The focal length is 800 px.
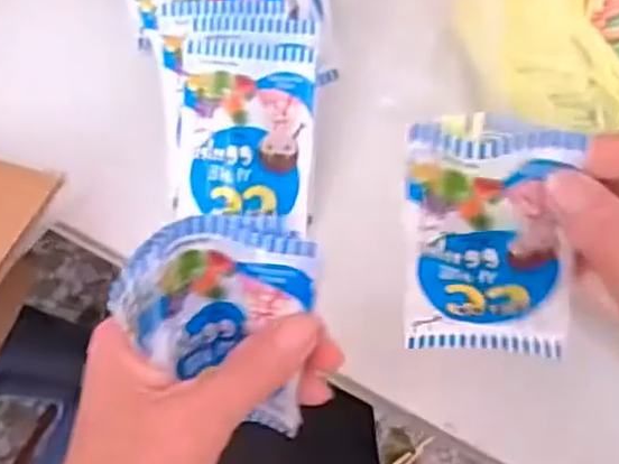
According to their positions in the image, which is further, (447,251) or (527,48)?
(527,48)

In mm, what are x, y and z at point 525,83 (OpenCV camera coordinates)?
(108, -75, 397)

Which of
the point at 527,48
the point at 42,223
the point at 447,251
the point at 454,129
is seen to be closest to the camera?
the point at 454,129

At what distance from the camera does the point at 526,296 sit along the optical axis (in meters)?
0.312

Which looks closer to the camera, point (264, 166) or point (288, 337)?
point (288, 337)

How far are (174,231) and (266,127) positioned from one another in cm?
13.8

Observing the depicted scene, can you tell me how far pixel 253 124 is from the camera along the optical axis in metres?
0.400

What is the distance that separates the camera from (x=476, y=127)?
26.8 cm

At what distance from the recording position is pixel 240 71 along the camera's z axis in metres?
0.393

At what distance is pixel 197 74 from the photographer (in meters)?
0.397

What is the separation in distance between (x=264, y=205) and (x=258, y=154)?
2.6cm

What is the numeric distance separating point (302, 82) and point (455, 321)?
0.480ft

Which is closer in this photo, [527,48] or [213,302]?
[213,302]

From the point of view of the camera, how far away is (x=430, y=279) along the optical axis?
317 millimetres

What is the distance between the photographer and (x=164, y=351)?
28.8 centimetres

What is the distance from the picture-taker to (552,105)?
391 mm

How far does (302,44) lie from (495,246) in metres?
0.161

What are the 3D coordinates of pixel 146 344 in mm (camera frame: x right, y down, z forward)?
(-56, 39, 279)

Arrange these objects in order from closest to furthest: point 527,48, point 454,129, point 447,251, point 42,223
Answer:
point 454,129 → point 447,251 → point 42,223 → point 527,48

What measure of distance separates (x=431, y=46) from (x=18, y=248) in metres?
0.238

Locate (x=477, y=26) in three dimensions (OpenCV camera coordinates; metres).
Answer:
(0.087, -0.107, 0.414)

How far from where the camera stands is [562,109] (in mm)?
388

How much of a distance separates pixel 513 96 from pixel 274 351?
19.6 cm
